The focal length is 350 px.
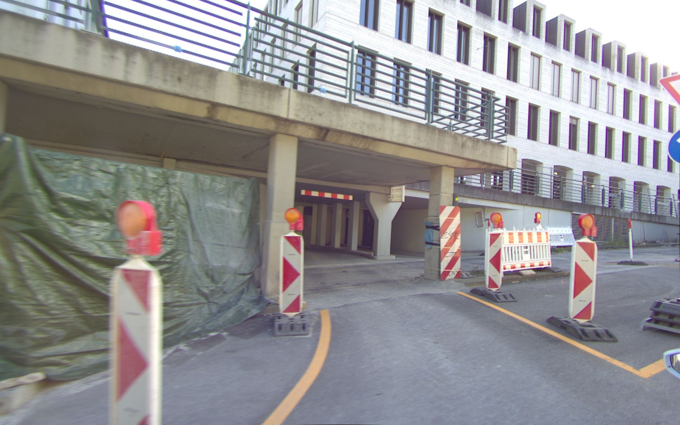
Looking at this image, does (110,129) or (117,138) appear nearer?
(110,129)

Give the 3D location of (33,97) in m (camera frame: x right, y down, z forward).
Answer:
(-4.78, -1.74, 5.39)

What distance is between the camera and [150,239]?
6.24 feet

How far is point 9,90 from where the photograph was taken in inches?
200

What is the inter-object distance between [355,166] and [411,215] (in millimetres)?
8914

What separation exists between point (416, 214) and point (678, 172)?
34.3 metres

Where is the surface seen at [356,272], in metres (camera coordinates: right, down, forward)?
(0.38, 1.50, 9.46)

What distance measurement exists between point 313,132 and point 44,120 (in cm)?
515

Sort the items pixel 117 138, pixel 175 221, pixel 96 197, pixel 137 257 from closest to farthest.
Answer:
pixel 96 197 → pixel 137 257 → pixel 175 221 → pixel 117 138

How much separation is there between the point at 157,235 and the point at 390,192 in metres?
11.6

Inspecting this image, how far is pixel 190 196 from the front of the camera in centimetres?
460

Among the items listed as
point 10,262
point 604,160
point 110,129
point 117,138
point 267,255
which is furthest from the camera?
point 604,160

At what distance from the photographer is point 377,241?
13110 mm

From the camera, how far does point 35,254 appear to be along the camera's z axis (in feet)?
9.68

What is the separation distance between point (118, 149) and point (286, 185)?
5.54 m

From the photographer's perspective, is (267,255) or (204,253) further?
(267,255)

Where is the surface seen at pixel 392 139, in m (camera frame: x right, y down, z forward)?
(0.96, -1.40, 6.68)

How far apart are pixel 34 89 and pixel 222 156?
456cm

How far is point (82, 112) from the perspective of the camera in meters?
5.99

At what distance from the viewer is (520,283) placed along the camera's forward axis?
7732 mm

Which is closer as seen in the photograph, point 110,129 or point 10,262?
point 10,262

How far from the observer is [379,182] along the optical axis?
12.6 m

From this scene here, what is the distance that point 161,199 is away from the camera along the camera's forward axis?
4137mm
